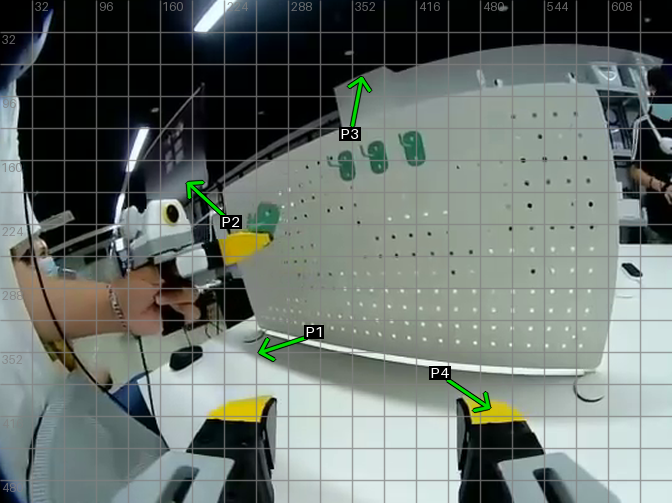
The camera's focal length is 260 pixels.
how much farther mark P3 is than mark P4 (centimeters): 257.2
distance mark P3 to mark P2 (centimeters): 273.8
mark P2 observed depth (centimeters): 75.5
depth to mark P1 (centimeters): 53.8
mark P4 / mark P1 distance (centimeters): 53.8
